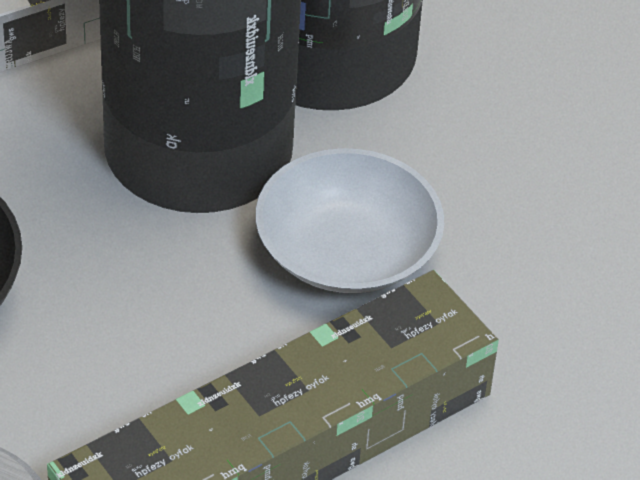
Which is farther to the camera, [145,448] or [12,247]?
[12,247]

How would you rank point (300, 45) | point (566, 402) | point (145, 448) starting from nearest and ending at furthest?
point (145, 448) → point (566, 402) → point (300, 45)

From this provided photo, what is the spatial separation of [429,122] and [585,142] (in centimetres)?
7.4

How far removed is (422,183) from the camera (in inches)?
43.38

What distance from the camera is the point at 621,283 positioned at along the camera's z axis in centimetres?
109.7

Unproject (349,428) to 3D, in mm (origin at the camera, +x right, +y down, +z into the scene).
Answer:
(12, 76, 998)

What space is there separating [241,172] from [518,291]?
0.441 feet

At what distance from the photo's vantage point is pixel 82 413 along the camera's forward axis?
1.036 metres

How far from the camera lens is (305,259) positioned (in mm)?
1093

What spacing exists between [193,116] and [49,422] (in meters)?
0.147

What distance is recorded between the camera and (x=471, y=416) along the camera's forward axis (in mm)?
1043

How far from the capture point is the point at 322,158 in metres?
1.111

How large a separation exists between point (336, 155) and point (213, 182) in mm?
58

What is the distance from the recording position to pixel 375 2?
1.115 metres

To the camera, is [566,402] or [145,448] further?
[566,402]

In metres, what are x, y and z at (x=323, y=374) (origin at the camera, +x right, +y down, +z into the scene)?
(0.001, 0.055, 1.005)

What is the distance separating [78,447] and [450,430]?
15.6 cm

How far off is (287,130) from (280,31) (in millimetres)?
71

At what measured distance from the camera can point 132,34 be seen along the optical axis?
104.4 cm

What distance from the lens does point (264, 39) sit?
3.435ft

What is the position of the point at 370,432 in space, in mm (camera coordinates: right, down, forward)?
(21, 79, 1010)

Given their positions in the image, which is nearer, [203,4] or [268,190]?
[203,4]

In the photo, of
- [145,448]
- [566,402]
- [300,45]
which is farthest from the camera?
[300,45]
